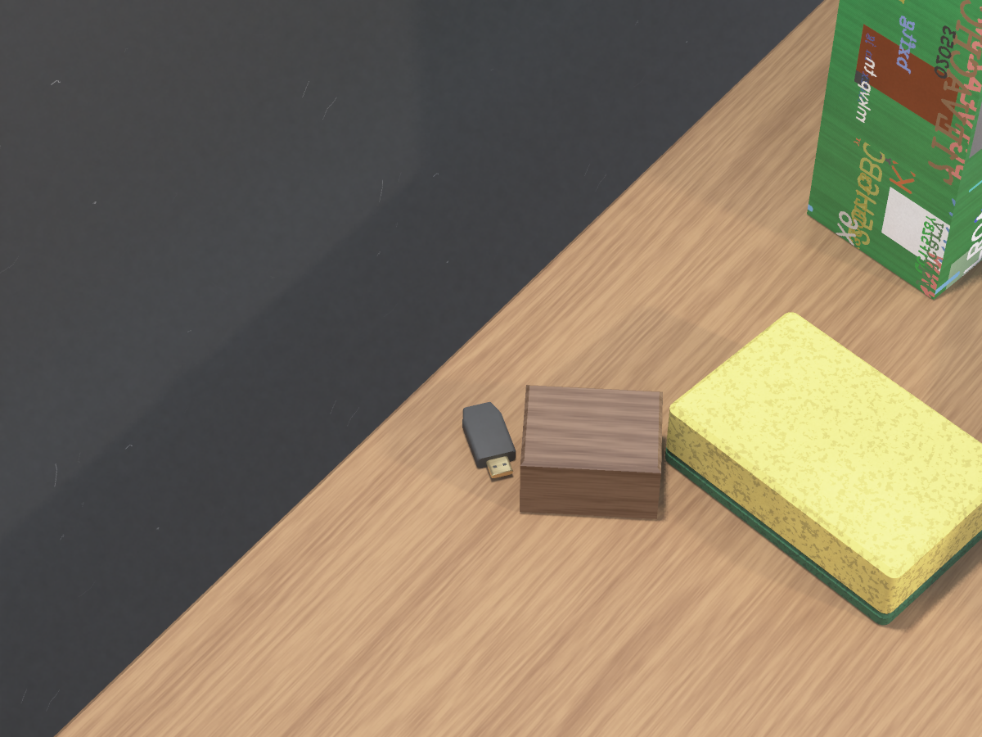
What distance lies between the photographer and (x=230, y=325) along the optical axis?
2.997 ft

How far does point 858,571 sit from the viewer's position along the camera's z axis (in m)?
0.750

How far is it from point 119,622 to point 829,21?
401 mm

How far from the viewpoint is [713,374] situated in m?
0.793

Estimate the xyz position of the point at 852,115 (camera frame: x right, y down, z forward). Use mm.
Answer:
(135, -95, 832)

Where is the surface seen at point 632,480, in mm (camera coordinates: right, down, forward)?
(49, 39, 772)

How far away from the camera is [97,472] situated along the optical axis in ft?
2.905

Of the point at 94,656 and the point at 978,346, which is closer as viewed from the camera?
the point at 978,346

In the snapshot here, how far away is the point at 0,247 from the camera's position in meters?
0.764

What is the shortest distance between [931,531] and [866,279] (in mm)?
146

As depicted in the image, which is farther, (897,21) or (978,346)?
(978,346)

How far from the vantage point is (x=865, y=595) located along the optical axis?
0.756 meters

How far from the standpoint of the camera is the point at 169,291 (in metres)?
0.864

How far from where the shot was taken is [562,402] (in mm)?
787

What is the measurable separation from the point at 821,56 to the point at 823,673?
30.9cm

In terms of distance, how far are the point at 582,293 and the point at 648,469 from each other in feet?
0.372
